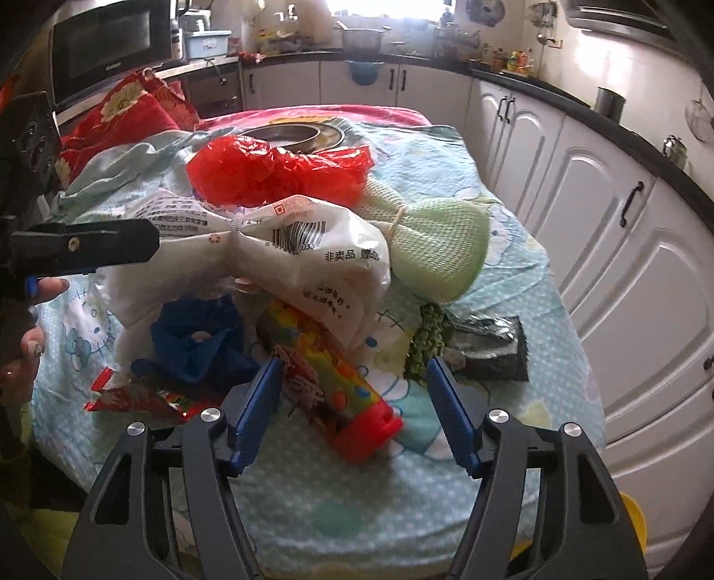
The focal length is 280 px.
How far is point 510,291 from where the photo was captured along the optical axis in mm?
190

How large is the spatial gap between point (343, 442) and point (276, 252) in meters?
0.09

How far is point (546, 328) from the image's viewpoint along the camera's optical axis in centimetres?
16.7

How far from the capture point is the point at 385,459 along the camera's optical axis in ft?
0.38

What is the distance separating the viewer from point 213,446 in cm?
6.1

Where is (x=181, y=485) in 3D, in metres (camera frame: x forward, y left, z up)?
(0.094, 0.090, -0.100)

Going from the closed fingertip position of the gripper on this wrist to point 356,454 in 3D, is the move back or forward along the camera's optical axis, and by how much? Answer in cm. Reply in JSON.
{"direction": "back", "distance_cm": 2.5}

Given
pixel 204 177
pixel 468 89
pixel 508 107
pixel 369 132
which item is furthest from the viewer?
pixel 468 89

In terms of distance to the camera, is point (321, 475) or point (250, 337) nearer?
point (321, 475)

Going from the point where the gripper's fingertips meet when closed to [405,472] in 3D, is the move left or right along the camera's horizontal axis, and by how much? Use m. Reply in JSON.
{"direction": "right", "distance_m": 0.024}

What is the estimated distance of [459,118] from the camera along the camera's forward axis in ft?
4.09

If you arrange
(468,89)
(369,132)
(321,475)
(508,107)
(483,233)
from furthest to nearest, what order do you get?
(468,89), (508,107), (369,132), (483,233), (321,475)

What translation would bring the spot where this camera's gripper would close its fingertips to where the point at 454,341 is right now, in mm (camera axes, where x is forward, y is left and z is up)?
(15, -55, 10)

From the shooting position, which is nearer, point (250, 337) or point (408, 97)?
point (250, 337)

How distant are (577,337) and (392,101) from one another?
1.50 metres

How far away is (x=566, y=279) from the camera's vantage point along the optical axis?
0.64 m

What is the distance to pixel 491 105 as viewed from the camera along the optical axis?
0.95 m

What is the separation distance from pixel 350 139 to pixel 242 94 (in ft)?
4.31

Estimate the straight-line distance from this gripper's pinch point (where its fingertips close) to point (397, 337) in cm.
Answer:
4.3

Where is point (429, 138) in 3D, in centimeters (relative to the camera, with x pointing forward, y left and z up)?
(39.4, -12.3, 25.6)

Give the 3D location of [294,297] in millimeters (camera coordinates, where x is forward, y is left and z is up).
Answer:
(131, 30, -2)

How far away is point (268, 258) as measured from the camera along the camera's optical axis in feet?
0.41

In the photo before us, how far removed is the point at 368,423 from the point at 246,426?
0.05m

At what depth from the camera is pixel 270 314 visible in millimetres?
138

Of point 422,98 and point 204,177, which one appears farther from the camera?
point 422,98

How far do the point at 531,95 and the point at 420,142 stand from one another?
30.32 inches

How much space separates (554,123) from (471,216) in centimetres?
85.4
